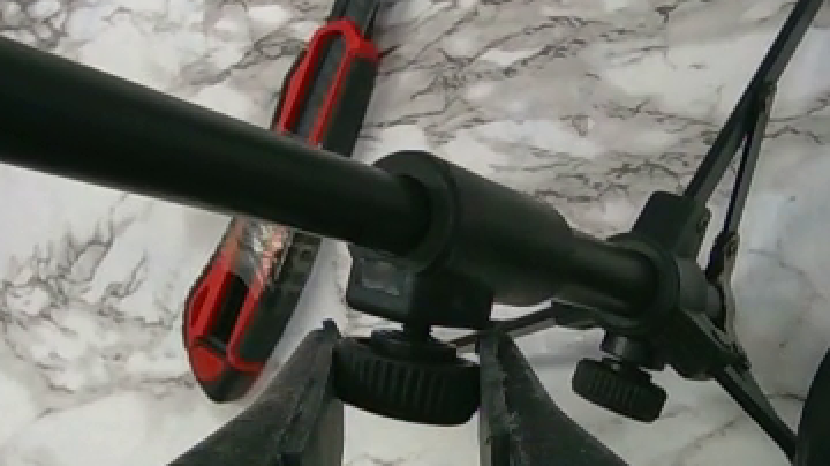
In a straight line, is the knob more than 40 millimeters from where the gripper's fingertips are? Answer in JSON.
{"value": false}
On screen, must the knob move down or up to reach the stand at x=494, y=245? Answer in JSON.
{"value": "up"}
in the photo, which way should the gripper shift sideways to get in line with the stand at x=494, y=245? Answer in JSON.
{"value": "right"}
